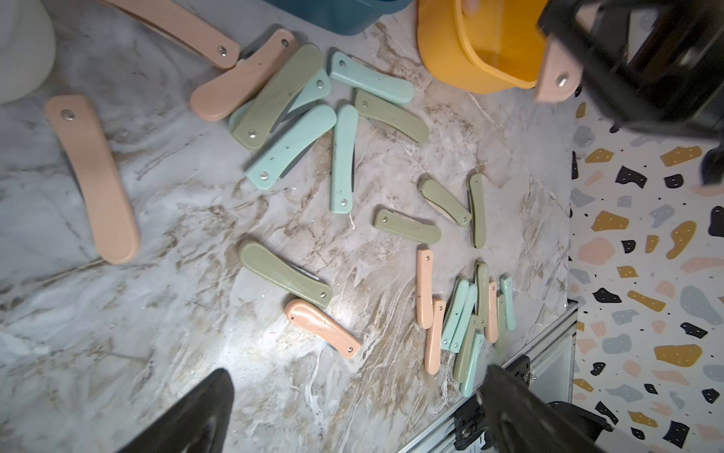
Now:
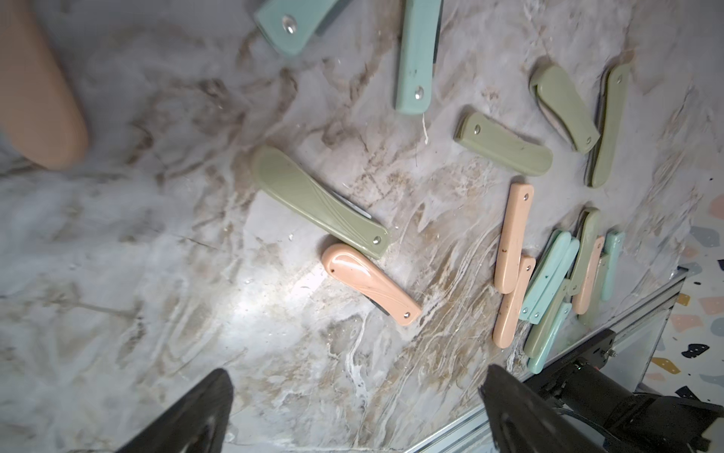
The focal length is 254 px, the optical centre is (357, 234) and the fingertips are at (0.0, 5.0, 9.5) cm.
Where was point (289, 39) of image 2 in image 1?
[264, 182]
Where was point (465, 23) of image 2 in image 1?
[370, 161]
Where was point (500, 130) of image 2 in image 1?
[401, 218]
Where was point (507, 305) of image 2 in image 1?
[430, 338]
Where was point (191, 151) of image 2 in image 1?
[200, 246]
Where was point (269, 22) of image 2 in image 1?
[253, 176]
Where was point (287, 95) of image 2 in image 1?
[262, 209]
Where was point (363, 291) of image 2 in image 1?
[315, 332]
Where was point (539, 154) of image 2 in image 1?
[430, 230]
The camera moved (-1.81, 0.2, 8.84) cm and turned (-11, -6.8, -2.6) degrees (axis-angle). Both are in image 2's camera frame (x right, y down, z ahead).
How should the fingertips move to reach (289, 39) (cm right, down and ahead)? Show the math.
Same point in image 1: (264, 182)
Lens distortion: small
Corrected for the turn = (264, 182) rotated by (11, 6.8, 2.6) degrees = (296, 128)
Parallax in y = 128 - 39 = 89 px
Pixels from centre = 128 - 234 = -106 px
Depth = (focal length * move down - pixels from centre * move ahead) / parallax = (254 * 0.2 - (-106) * 8.84) / 89 = (50.8 - (-937.04)) / 89 = 987.84 / 89 = 11.1 cm
Right of the camera ~ -3.0 cm
Down from the camera ~ -8.0 cm
Offset = (right, down, depth) - fingertips = (-3.0, -8.0, 11.1) - (0.0, 5.0, 9.5) = (-3.0, -13.0, 1.6) cm
Between the fingers? no
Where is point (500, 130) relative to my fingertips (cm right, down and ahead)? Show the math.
Same point in image 1: (401, 218)
Lens distortion: small
Corrected for the turn = (401, 218) rotated by (11, 6.8, 2.6) degrees = (437, 169)
Parallax in x = 437 - 500 = -63 px
Pixels from centre = 437 - 357 = 80 px
Depth = (focal length * move right - pixels from centre * move ahead) / parallax = (254 * (-1.81) - 80 * 8.84) / (-63) = (-459.74 - 707.2) / (-63) = -1166.94 / (-63) = 18.5 cm
Right of the camera ~ 10.4 cm
Down from the camera ~ -7.1 cm
Offset = (right, down, depth) - fingertips = (10.4, -7.1, 18.5) - (0.0, 5.0, 9.5) = (10.4, -12.1, 9.0) cm
Between the fingers? no
